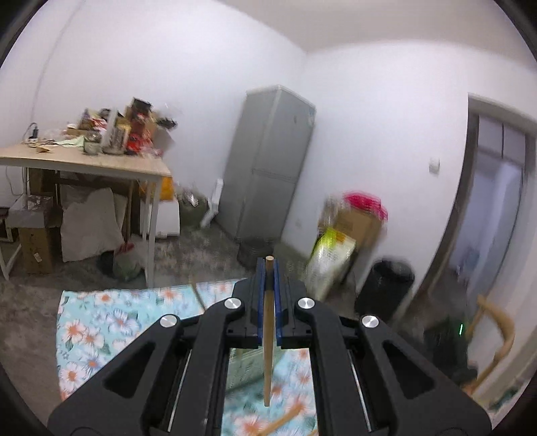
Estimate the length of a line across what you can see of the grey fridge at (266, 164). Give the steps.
True span: about 81.6 cm
Edge pixels: (230, 154), (299, 174)
Apparent span = sqrt((299 - 230)^2 + (174 - 154)^2) = 72 px
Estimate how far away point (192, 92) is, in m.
1.81
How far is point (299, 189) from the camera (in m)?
2.40
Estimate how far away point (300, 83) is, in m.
2.46
